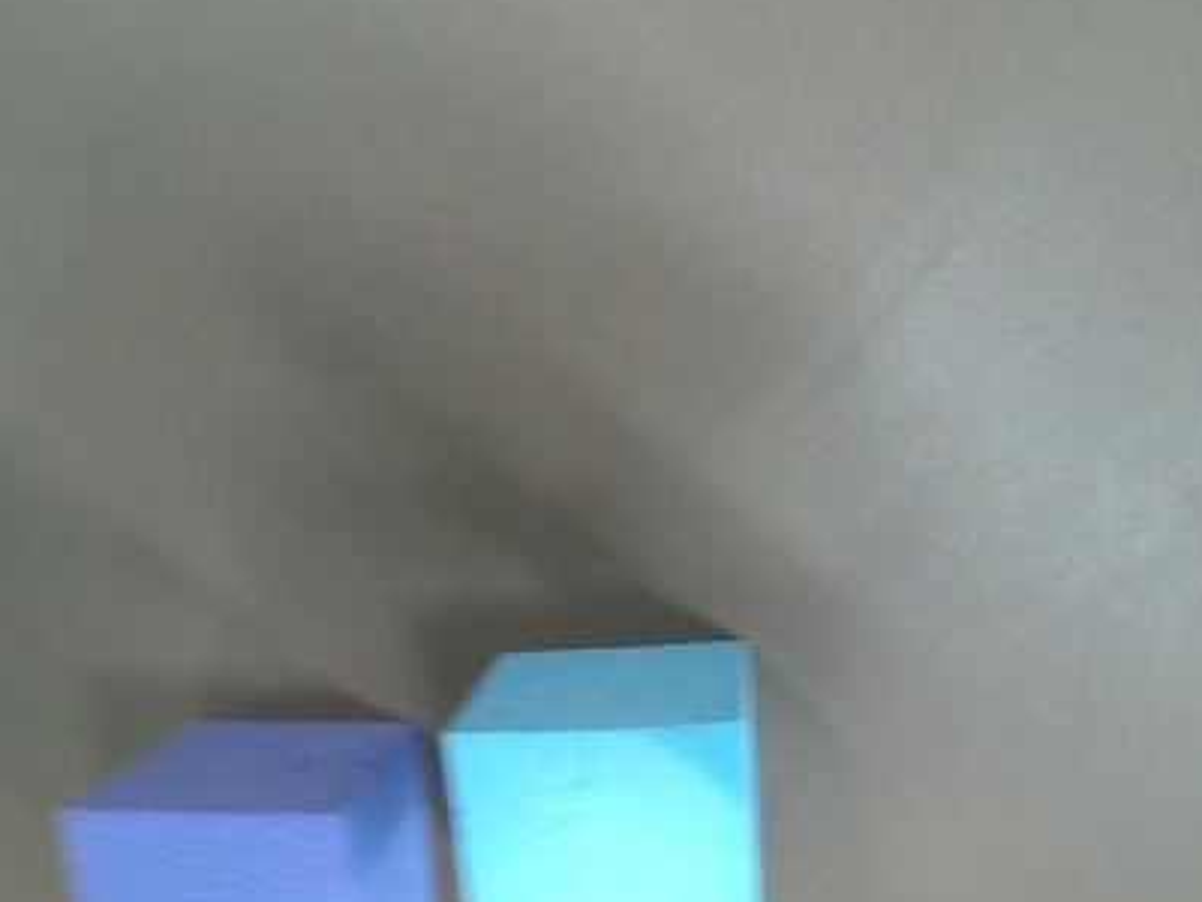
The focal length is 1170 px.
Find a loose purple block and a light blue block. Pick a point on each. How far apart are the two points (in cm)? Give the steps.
Loose purple block: at (253, 891), depth ≈ 24.4 cm
Light blue block: at (608, 816), depth ≈ 23.4 cm
Gap across the image ≈ 7.7 cm
Depth gap = 24.4 − 23.4 = 1.0 cm
Total distance = √(gap across the image² + depth gap²) = √(7.7² + 1.0²) = 7.8 cm
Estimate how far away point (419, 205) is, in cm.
25.9
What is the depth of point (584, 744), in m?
0.23
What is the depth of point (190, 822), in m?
0.24
